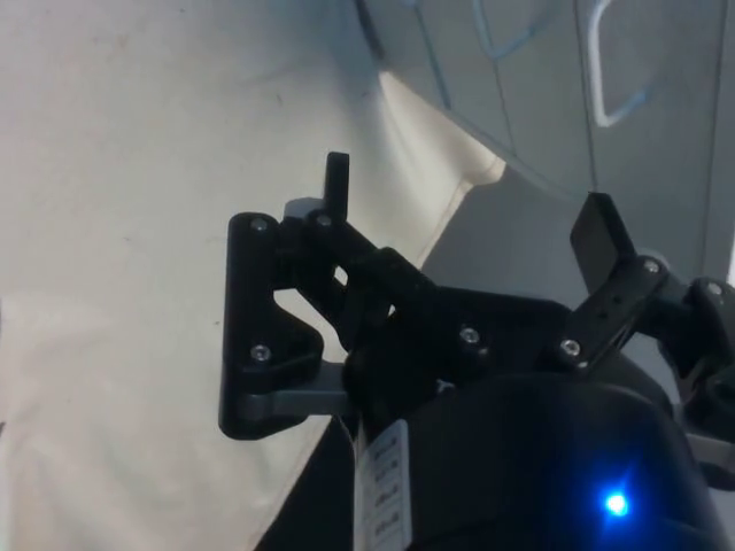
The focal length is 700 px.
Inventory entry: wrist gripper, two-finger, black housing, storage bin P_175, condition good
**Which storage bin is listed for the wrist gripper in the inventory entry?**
P_175

**Which is nearer in depth, the handle at pixel [595, 69] or the spot at [101, 445]?**
The handle at pixel [595, 69]

**Range to the spot at [44, 248]?**
Approx. 525mm

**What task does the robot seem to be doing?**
Unclear, perhaps reaching toward drawers or cabinets

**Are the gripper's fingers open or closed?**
Wide open

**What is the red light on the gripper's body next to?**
The light on the gripper's body is blue, not red.

